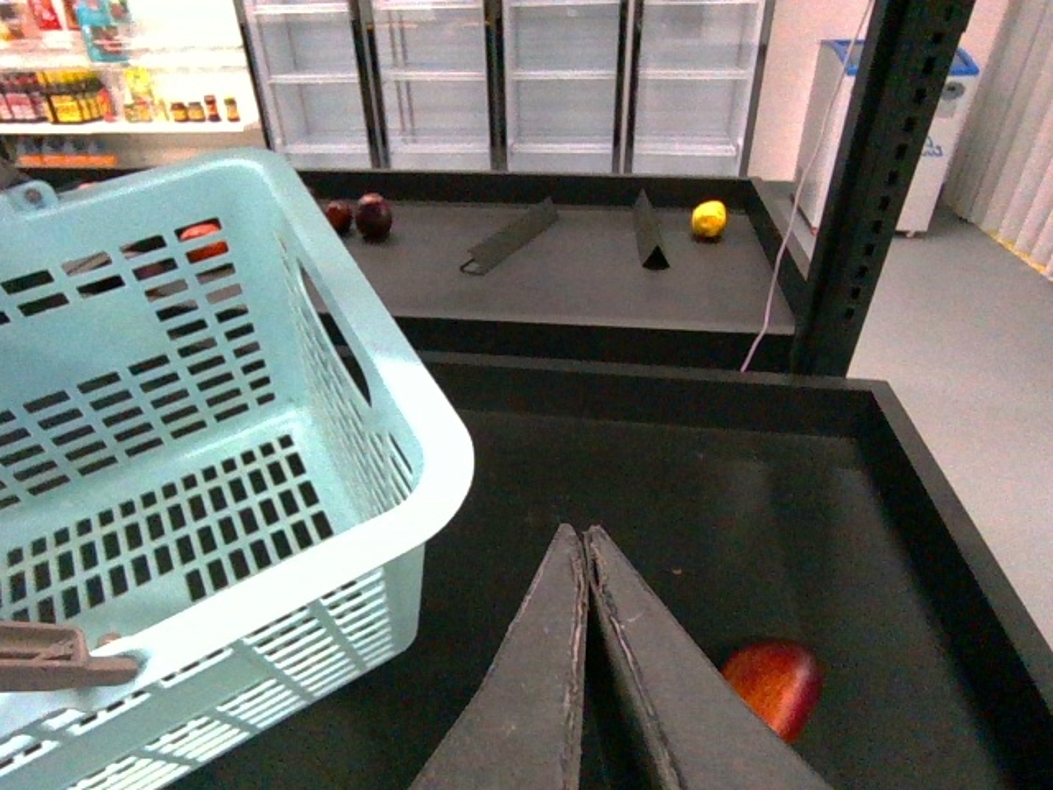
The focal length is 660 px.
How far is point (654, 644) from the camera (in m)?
0.07
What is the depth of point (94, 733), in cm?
23.0
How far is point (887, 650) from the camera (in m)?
0.54
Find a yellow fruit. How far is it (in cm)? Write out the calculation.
Pixel: (708, 219)
Edges: (709, 201), (709, 242)
Apparent span = 242 − 201 = 41 px
Actual span ≈ 7.8 cm
Distance = focal length × actual span / apparent span = 660 × 7.8 / 41 = 125.6 cm
